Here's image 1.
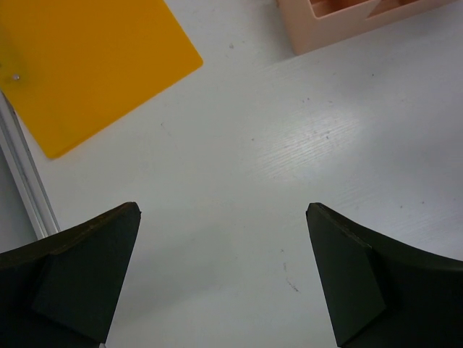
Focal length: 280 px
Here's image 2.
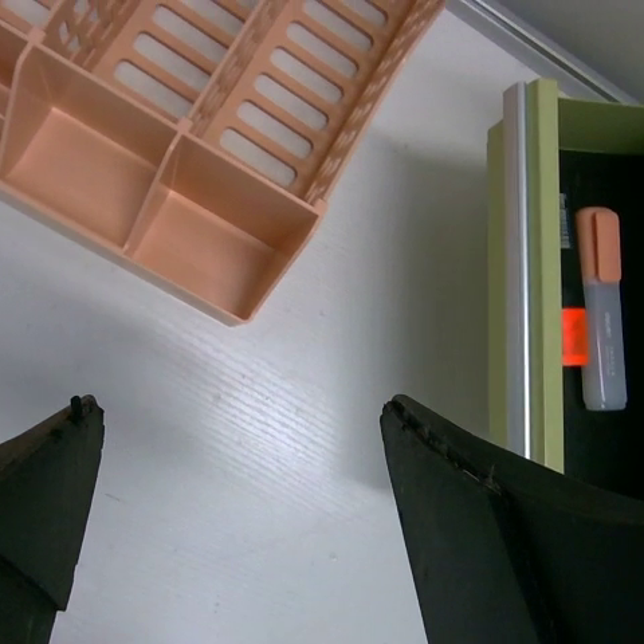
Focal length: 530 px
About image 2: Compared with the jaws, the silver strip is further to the right in the image.
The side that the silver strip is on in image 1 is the left.
